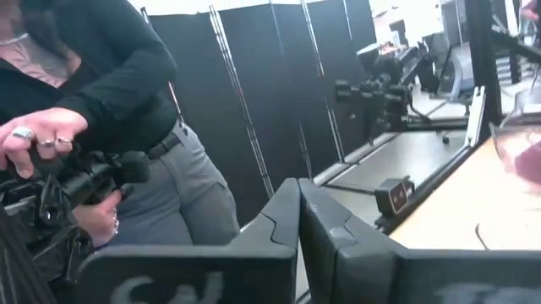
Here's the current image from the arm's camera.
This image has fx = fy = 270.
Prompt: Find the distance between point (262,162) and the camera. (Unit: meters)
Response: 2.744 meters

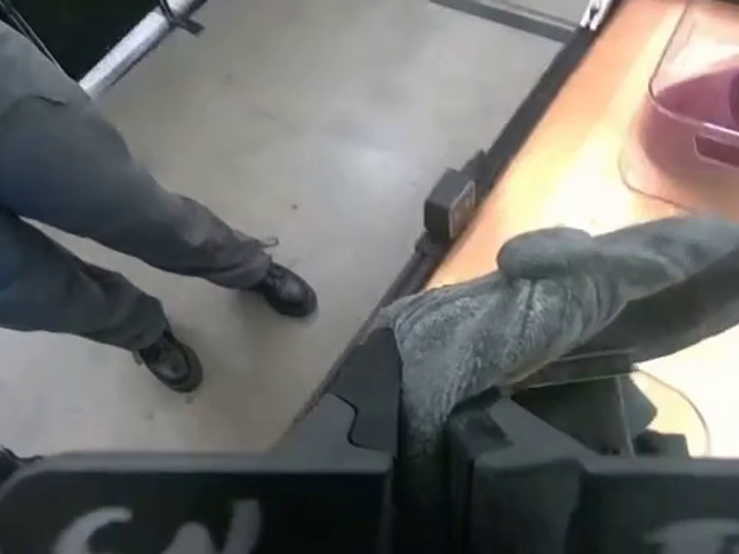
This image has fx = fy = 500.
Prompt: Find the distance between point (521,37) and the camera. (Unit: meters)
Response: 2.051 meters

